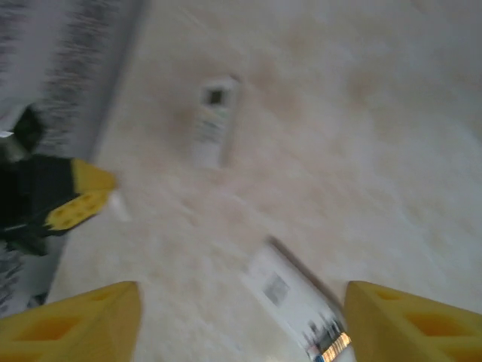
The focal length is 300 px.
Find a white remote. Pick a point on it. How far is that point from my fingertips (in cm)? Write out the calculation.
Where the fingertips would meet: pixel (243, 296), depth ~ 9.3 cm
White remote: pixel (213, 126), depth ~ 41.0 cm
Ahead = object depth - fingertip depth = 41.0 - 9.3 = 31.7 cm
Right of the fingertips ~ -3.9 cm
Down from the fingertips ~ -11.5 cm
Straight-line distance = sqrt(ahead**2 + right**2 + down**2) = sqrt(31.7**2 + (-3.9)**2 + (-11.5)**2) = 33.9 cm
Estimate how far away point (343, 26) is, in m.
0.347
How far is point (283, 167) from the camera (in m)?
0.352
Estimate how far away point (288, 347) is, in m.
0.302
